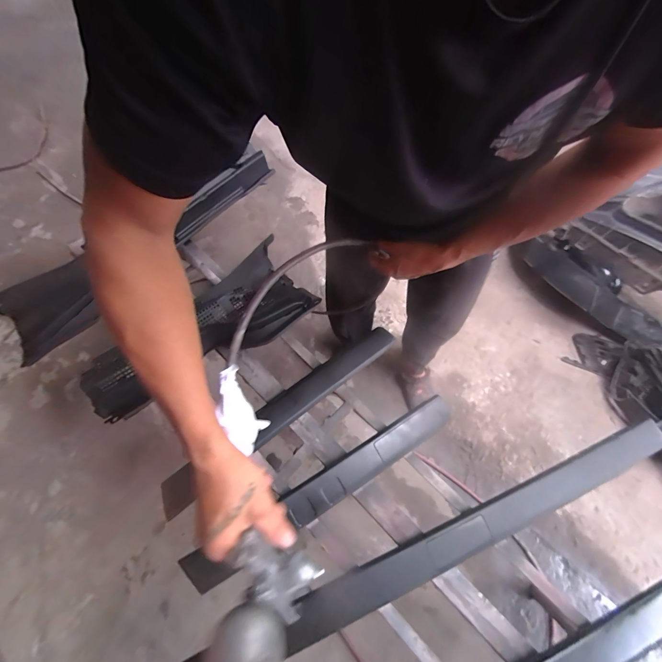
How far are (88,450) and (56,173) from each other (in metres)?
1.276

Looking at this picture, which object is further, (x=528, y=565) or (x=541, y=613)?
(x=541, y=613)

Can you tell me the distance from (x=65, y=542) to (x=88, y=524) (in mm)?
61

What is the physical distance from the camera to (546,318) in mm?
1328

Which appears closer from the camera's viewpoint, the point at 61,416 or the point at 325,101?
the point at 325,101

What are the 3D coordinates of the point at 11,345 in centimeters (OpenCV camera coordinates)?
(-124.8, 5.5, 121.2)

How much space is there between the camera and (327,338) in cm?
129.4

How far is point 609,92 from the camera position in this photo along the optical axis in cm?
21.6

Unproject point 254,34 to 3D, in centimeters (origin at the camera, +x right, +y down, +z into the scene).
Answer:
(-4.2, -16.3, 17.0)

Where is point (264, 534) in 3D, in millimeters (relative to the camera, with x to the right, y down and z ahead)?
(-69, 209, 319)

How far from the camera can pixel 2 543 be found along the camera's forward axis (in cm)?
94.4

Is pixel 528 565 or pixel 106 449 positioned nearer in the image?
pixel 528 565

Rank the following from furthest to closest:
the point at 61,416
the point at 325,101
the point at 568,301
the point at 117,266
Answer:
the point at 568,301 → the point at 61,416 → the point at 117,266 → the point at 325,101

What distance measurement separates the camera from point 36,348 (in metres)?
0.713

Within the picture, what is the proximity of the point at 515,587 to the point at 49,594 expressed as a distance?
4.584 ft

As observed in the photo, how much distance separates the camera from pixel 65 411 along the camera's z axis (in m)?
1.125

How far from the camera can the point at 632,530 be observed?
103.5 cm

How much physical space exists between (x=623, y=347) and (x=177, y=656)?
178.2 centimetres

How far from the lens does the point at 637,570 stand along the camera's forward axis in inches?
39.47

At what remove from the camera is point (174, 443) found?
1.102 m

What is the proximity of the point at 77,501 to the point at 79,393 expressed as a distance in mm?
375

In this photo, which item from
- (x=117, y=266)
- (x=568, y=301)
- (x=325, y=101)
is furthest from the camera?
(x=568, y=301)

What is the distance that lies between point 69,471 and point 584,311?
204.7 cm
